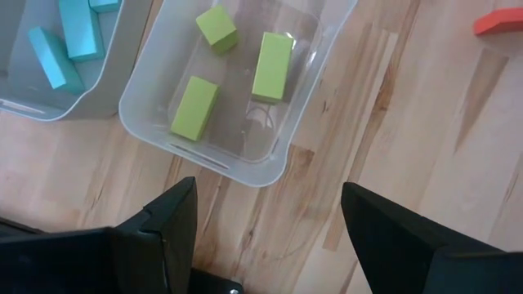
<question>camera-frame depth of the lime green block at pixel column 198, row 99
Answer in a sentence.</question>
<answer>Measured from the camera, the lime green block at pixel column 198, row 99 is 268mm away.</answer>
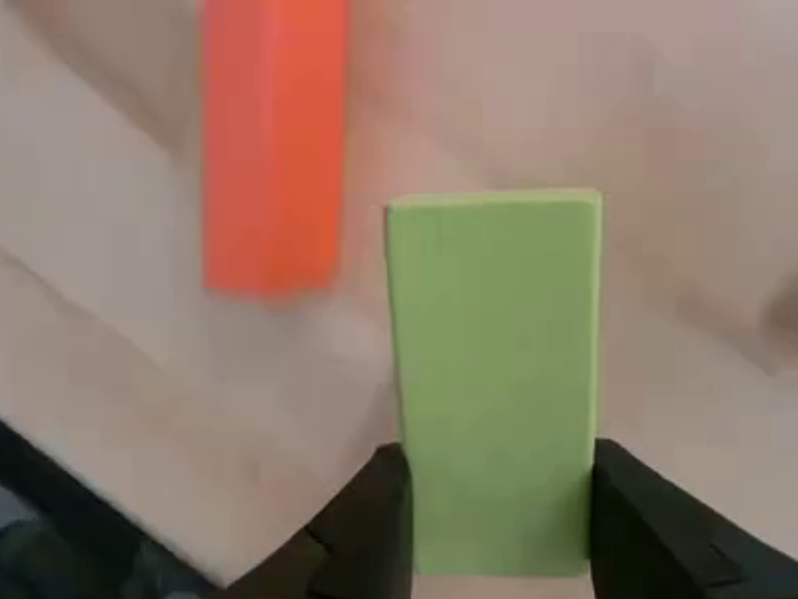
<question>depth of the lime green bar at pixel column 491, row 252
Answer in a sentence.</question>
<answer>Measured from the camera, the lime green bar at pixel column 491, row 252 is 85mm away.</answer>
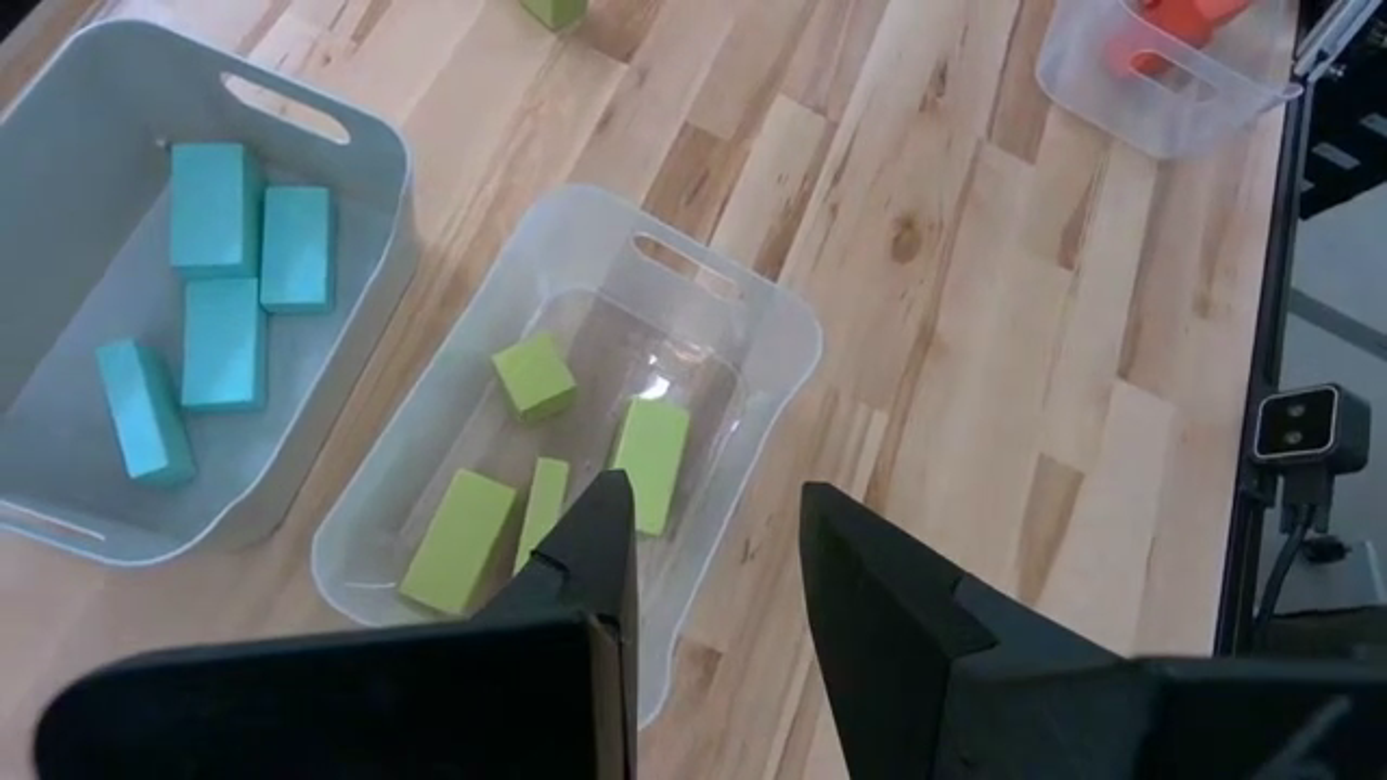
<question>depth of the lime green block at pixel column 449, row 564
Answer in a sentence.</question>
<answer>Measured from the camera, the lime green block at pixel column 449, row 564 is 312mm away.</answer>
